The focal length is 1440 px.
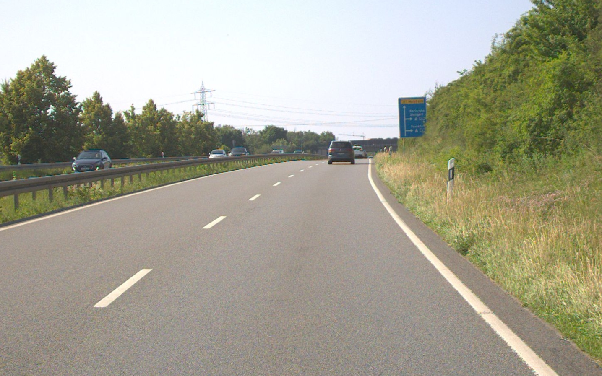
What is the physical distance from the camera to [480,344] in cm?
1106

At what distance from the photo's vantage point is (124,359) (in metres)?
10.4

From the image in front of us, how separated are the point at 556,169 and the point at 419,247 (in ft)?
53.3

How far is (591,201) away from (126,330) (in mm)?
15689

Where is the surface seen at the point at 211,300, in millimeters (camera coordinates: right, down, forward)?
(-873, 1092, 14042)

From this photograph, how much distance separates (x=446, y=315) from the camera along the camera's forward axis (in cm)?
1306

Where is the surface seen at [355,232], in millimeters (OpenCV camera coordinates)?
(932, 751, 24475)

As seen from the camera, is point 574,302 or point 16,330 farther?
point 574,302

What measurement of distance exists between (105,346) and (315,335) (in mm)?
1770

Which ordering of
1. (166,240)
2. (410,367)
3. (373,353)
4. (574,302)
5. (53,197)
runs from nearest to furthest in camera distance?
(410,367), (373,353), (574,302), (166,240), (53,197)

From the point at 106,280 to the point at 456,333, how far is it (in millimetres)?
5426

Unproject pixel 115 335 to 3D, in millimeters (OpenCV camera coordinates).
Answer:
(-1477, 1174, 11506)

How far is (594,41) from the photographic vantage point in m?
40.4

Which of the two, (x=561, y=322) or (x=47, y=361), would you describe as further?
(x=561, y=322)

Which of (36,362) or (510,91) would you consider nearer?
(36,362)

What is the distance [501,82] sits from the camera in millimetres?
63126

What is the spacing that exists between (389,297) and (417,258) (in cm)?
470

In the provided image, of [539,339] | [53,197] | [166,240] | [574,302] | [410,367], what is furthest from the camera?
[53,197]

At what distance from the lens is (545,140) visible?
122ft

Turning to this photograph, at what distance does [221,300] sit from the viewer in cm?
1405

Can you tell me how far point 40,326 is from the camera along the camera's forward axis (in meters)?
12.1

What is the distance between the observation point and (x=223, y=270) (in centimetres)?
1728

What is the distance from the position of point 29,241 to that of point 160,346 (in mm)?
11811
